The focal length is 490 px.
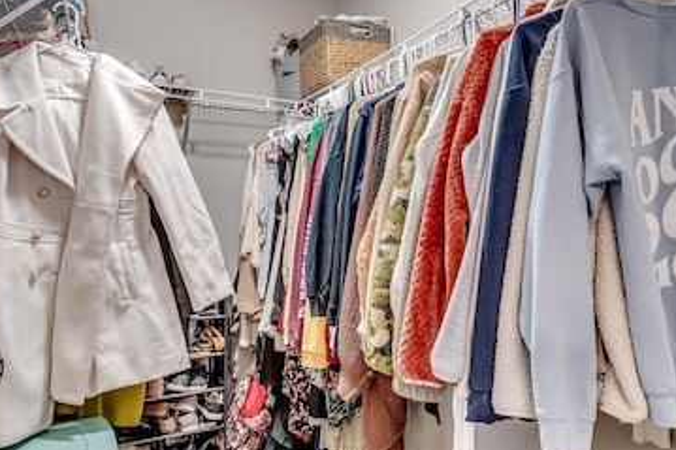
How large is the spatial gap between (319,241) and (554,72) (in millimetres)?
877

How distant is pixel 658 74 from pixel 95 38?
2.55 m

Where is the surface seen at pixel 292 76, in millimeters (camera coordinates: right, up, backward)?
(-224, 777, -2533)

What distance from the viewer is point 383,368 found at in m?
1.05

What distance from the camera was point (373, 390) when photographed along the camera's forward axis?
1419 mm

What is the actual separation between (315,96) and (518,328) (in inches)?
71.3

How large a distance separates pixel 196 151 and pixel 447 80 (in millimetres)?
1963

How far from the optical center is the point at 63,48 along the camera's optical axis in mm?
1360

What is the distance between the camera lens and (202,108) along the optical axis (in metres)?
2.67

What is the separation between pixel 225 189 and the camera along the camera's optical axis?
2745 mm

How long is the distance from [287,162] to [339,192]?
565 millimetres

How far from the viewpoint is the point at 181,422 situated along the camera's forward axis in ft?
7.59

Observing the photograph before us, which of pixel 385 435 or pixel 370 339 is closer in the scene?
pixel 370 339

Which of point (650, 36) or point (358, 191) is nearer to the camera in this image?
point (650, 36)

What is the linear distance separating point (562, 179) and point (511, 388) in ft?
1.01

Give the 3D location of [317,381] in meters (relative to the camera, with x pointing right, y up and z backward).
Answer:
(-0.06, -0.54, -1.74)

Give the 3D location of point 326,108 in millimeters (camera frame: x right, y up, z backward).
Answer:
(-38, 476, -1969)

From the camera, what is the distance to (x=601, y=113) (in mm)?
658

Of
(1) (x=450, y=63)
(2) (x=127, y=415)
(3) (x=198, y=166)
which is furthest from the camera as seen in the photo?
(3) (x=198, y=166)

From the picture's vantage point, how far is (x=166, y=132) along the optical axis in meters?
1.43

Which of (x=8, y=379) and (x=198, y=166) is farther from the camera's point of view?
(x=198, y=166)

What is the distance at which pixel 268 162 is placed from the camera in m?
2.16

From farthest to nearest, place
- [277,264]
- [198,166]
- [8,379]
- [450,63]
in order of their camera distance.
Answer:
[198,166], [277,264], [8,379], [450,63]
